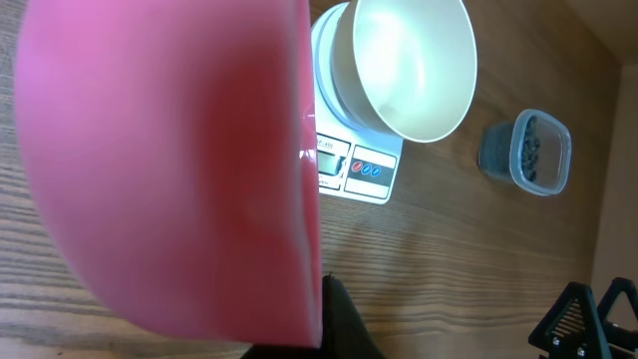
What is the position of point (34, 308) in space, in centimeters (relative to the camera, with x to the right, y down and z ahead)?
(-22.0, 9.9, 24.7)

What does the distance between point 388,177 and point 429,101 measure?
100 mm

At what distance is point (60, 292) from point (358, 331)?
0.962ft

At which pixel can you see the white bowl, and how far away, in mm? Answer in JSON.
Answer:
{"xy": [414, 64], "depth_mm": 377}

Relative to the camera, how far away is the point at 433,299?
487mm

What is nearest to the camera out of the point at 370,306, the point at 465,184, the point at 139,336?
the point at 139,336

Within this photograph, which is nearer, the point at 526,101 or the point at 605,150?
the point at 526,101

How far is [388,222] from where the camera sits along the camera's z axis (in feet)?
1.415

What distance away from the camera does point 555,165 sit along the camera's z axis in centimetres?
54.3

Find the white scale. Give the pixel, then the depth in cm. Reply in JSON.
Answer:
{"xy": [364, 165], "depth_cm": 37.8}

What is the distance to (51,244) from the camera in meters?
0.250

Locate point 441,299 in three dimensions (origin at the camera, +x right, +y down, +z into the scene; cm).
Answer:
(18.7, 18.4, 49.7)

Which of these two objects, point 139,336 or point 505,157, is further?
point 505,157

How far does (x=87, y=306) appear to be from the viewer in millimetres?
265

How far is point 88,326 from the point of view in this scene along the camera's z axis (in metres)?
0.266

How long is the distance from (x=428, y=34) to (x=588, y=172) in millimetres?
656

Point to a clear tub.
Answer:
(538, 150)

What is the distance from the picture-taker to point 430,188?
0.469 meters

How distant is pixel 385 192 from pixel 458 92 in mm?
141

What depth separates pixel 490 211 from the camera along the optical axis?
0.553 metres

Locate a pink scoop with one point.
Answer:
(170, 161)
